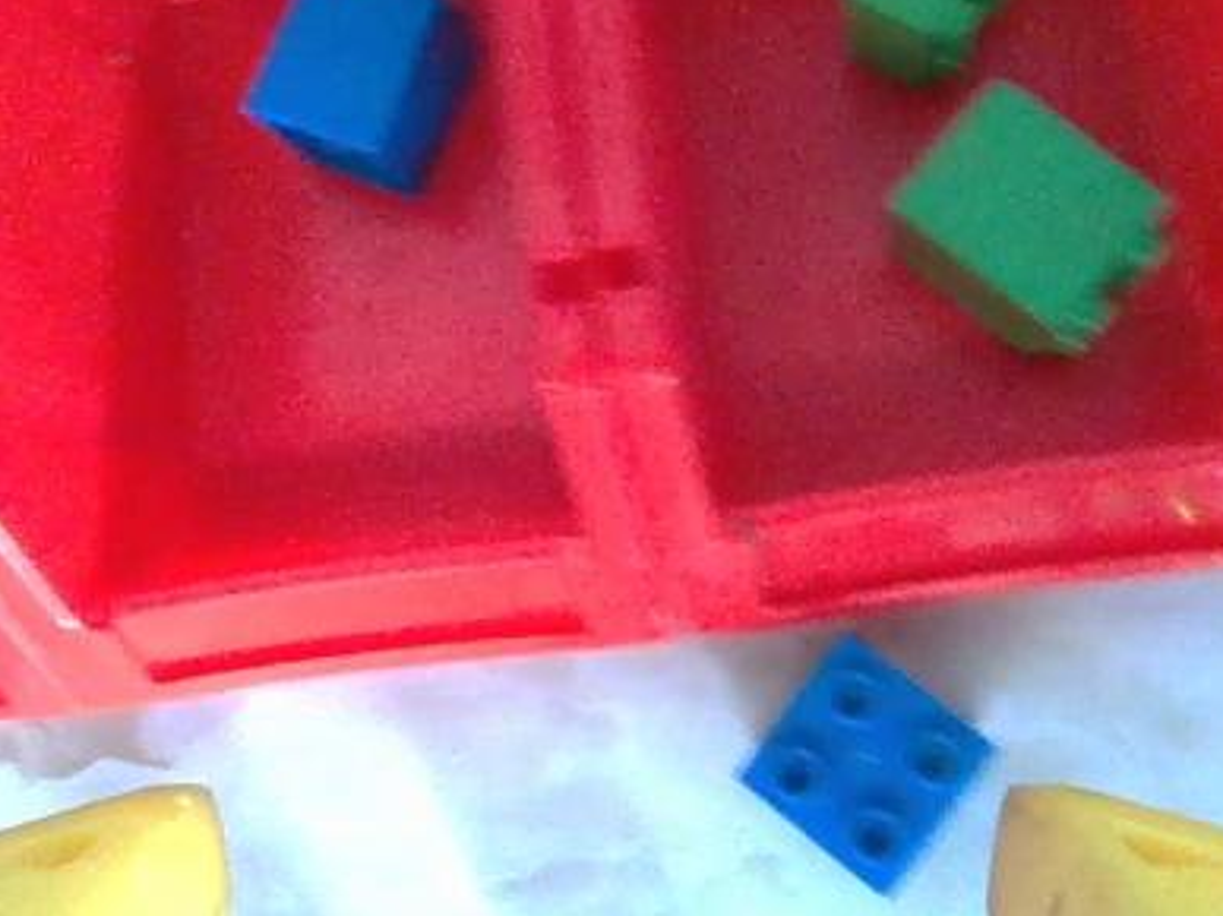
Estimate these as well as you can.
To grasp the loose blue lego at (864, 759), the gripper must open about 3.2 cm.
